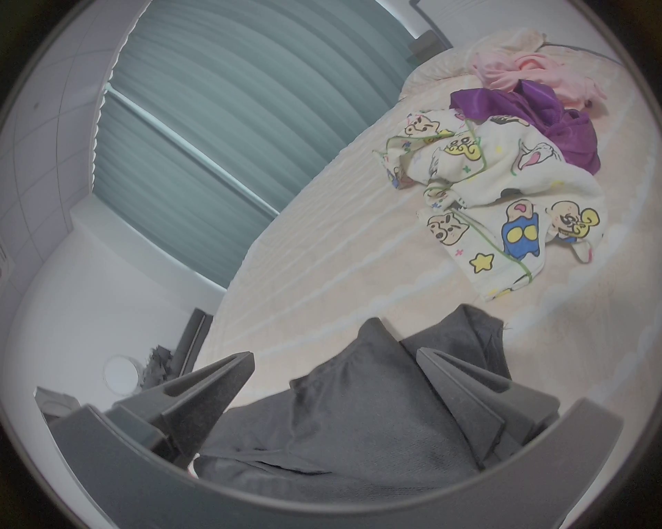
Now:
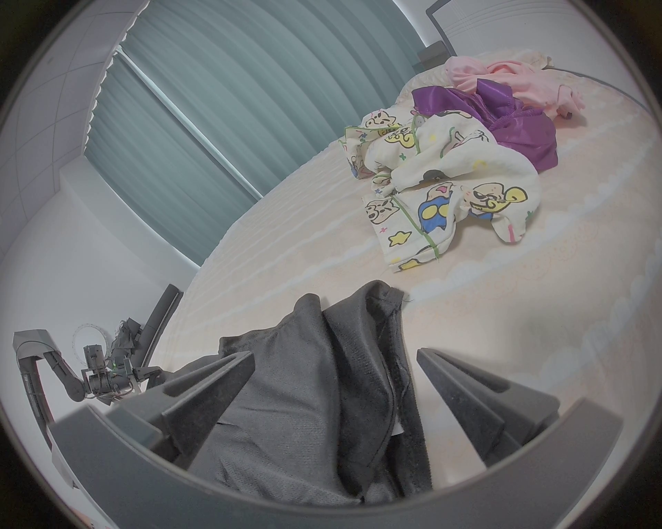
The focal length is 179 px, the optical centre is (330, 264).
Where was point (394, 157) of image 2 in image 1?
[457, 170]
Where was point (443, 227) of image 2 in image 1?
[535, 254]
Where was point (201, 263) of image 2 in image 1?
[226, 286]
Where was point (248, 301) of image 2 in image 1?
[302, 336]
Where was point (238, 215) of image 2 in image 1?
[256, 234]
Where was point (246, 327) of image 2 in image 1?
[309, 365]
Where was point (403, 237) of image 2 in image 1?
[486, 261]
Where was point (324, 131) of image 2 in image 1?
[331, 139]
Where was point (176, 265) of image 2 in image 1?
[199, 289]
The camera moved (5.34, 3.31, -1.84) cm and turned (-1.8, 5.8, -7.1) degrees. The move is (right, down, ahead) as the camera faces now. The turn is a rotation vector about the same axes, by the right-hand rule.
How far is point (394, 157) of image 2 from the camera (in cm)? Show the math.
Same point in image 1: (457, 170)
Lens distortion: too large to triangulate
Depth by eye: about 16.8 cm
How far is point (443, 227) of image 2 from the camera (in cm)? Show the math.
Same point in image 1: (535, 254)
Lens distortion: too large to triangulate
Depth by eye: about 11.4 cm
